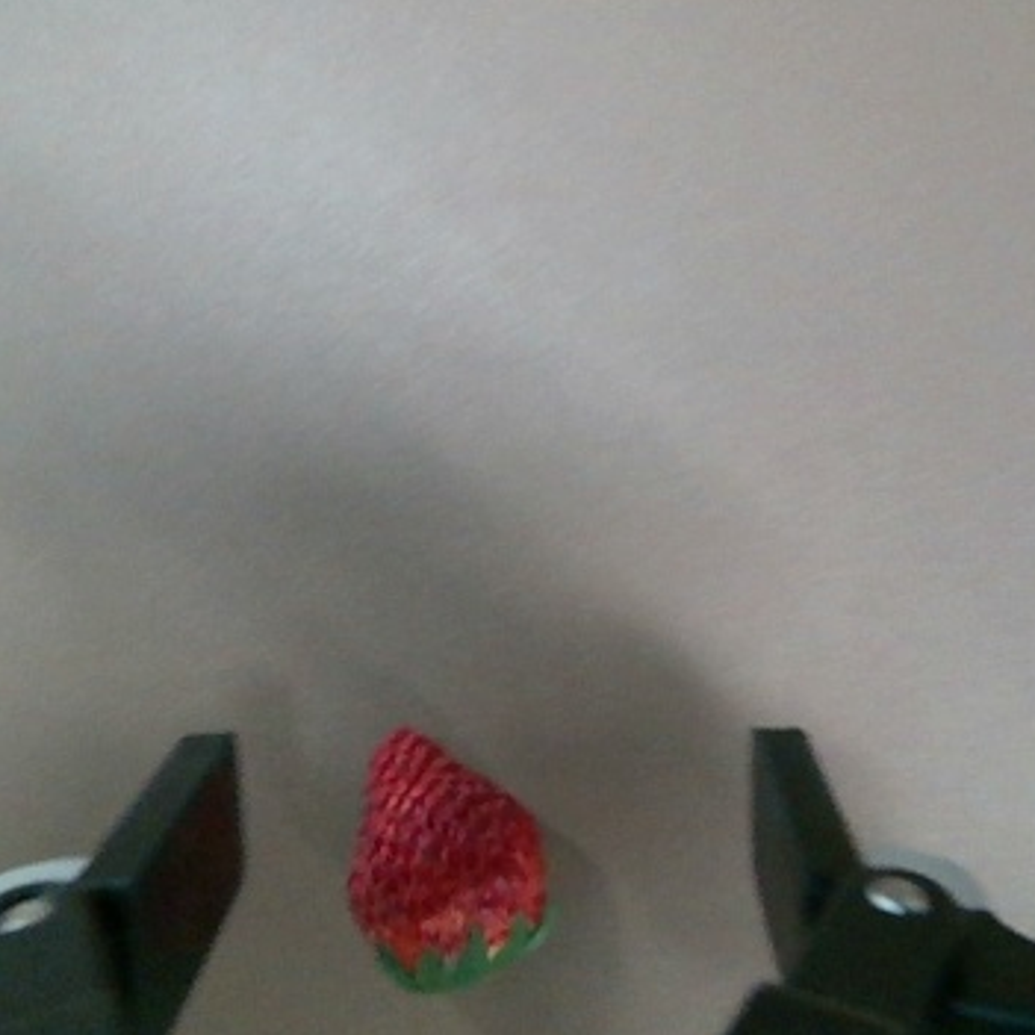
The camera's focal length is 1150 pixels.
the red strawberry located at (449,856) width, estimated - 3.0 cm
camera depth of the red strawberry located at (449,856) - 17.5 cm
